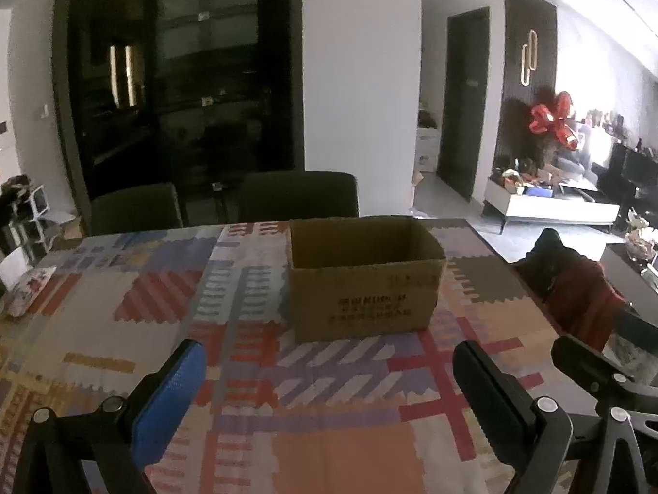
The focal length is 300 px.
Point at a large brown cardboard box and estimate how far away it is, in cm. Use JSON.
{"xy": [361, 276], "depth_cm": 40.6}
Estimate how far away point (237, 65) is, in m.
1.263
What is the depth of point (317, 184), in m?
0.884
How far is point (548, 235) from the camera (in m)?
0.667
